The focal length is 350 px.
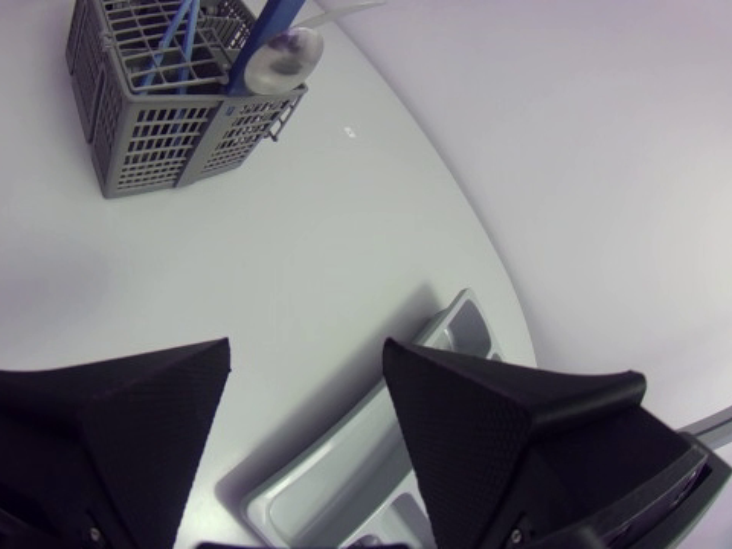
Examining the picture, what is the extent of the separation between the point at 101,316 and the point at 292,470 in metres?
0.174

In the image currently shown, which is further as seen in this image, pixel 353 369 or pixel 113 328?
pixel 353 369

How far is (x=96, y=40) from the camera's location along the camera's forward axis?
0.481 feet

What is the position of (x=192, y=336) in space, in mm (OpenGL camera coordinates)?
(-128, -48, -234)

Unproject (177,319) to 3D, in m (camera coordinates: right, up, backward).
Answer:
(-0.139, -0.035, -0.230)

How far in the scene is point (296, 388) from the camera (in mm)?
281

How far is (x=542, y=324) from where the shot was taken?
2.421ft

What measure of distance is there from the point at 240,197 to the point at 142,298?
139 mm

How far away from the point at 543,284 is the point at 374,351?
52.0 cm

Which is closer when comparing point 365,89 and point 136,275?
point 136,275

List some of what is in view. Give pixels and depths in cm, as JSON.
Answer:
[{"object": "basket", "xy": [166, 113], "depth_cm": 16.6}]

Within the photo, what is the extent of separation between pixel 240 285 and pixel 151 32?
21.4 cm

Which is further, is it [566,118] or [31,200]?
[566,118]

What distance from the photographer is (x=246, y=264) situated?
289 millimetres

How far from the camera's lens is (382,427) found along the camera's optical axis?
1.082 ft

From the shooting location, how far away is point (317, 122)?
0.440 meters

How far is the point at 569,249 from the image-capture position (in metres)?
0.641

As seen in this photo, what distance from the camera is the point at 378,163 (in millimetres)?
503
